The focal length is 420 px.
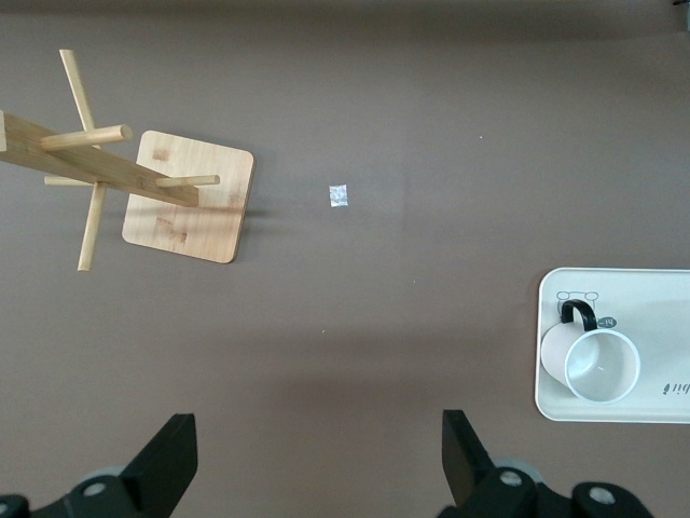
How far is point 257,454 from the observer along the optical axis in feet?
1.965

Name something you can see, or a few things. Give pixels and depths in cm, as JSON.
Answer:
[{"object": "small pale scrap", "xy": [339, 195], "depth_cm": 58.7}]

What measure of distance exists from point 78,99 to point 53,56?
0.338 metres

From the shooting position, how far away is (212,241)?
583 mm

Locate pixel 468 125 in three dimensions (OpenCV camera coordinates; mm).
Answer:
(168, -193, 584)

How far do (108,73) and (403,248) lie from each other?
19.01 inches

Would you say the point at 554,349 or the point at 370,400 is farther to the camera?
the point at 370,400

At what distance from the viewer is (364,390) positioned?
0.596m

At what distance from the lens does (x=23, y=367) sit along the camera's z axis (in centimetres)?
59.6

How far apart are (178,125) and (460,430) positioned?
584 millimetres

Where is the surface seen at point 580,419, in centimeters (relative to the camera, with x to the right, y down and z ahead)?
(33.0, 22.1, 59.0)

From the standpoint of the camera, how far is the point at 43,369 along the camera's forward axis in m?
0.596

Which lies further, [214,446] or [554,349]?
[214,446]

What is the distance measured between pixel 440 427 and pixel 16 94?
763 millimetres

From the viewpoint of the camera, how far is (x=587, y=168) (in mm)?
585

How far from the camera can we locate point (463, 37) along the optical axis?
579mm

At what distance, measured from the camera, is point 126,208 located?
58.8 cm
